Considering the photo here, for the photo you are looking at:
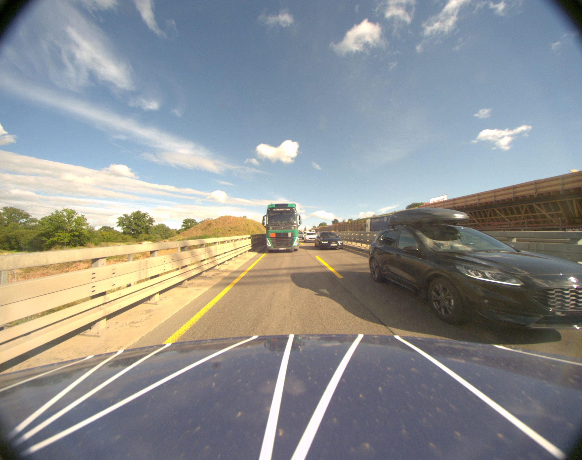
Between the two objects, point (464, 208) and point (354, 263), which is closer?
point (354, 263)

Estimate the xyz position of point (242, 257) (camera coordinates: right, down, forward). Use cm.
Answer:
(-325, 163, 1339)

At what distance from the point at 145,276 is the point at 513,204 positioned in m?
32.0

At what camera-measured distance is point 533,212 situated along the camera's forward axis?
22062mm

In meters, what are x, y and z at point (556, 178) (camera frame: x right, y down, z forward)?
(22.05, -4.49, 17.02)

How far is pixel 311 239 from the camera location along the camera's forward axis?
28003 millimetres

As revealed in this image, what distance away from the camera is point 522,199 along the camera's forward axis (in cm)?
1959

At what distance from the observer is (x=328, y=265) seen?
32.3ft

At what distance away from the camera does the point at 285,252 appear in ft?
54.4

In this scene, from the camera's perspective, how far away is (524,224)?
21.9m

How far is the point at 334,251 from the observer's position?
15975 millimetres

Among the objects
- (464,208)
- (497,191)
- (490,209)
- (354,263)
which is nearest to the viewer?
(354,263)

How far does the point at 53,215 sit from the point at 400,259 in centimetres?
11497

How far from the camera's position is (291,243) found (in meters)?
15.5

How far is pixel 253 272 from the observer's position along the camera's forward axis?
8709 millimetres

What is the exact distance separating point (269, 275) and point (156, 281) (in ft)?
13.9

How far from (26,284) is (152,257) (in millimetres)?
2089

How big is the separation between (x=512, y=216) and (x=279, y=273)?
3062 centimetres

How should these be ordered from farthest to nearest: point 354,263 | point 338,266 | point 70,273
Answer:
point 354,263 → point 338,266 → point 70,273

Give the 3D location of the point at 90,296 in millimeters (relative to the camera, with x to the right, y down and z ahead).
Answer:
(-2822, 899, 2857)

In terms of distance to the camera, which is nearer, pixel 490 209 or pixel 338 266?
pixel 338 266

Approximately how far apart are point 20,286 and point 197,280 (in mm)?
5024

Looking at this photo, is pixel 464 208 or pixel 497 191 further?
pixel 464 208
